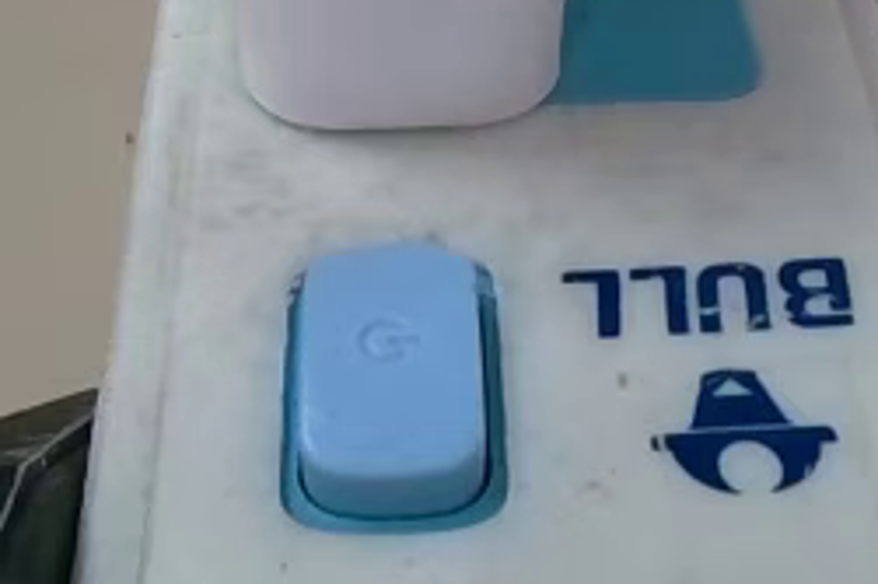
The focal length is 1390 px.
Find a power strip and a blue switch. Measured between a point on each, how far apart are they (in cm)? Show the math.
Power strip: pixel (701, 547), depth ≈ 7.4 cm
Blue switch: pixel (390, 330), depth ≈ 8.2 cm
Difference in the image plane ≈ 2.1 cm
Depth difference = 8.2 − 7.4 = 0.8 cm
Total distance = √(difference in the image plane² + depth difference²) = √(2.1² + 0.8²) = 2.2 cm
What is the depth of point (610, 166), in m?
0.093
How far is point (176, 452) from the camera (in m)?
0.079
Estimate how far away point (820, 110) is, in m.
0.096
